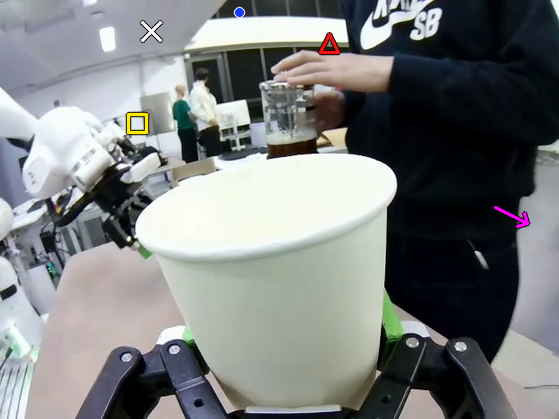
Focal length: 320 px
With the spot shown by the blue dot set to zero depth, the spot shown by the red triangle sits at 0.91 m.
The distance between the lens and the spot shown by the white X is 3.97 m.
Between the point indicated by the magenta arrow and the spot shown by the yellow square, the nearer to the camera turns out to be the point indicated by the magenta arrow.
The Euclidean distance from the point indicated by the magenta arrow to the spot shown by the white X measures 5.38 m.
